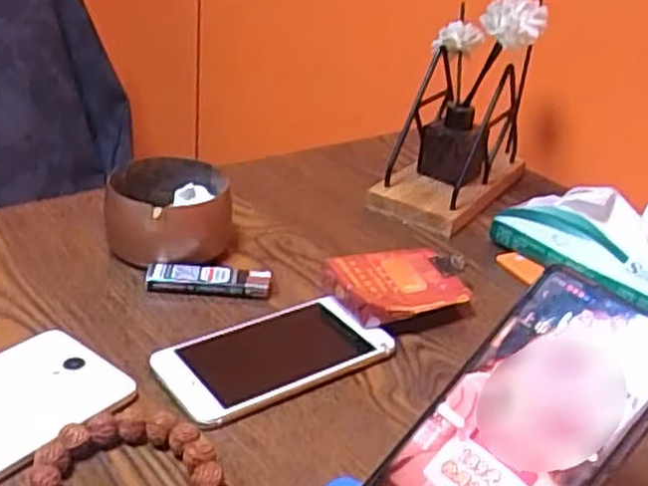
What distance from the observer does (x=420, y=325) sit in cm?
49.7

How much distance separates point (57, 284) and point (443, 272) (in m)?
0.256

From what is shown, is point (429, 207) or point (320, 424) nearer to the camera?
point (320, 424)

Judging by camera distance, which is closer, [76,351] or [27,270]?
[76,351]

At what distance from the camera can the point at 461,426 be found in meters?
0.336

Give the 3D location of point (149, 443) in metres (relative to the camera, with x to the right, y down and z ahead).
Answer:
(-0.086, 0.099, 0.385)

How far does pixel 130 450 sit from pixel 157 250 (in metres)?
0.183

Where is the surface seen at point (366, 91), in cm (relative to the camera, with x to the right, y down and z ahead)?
(9.3, -32.8, 168.4)

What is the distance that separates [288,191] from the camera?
662 mm

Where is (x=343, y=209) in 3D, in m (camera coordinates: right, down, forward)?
(0.016, -0.028, 0.643)

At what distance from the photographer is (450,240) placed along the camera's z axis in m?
0.612

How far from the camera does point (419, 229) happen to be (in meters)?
0.621

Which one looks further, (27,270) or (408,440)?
(27,270)

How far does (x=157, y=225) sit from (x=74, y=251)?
0.066 meters

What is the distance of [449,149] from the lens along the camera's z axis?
2.183ft

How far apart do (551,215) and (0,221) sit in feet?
1.358

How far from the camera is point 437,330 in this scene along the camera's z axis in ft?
1.639

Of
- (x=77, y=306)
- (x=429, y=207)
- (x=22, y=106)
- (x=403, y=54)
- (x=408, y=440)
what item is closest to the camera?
(x=408, y=440)

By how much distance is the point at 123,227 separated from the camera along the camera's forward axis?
528 mm

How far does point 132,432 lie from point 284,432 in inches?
3.02

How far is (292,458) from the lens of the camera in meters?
0.389

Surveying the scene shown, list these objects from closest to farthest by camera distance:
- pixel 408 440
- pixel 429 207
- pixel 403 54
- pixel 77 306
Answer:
pixel 408 440 → pixel 77 306 → pixel 429 207 → pixel 403 54

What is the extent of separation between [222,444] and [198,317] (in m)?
0.118
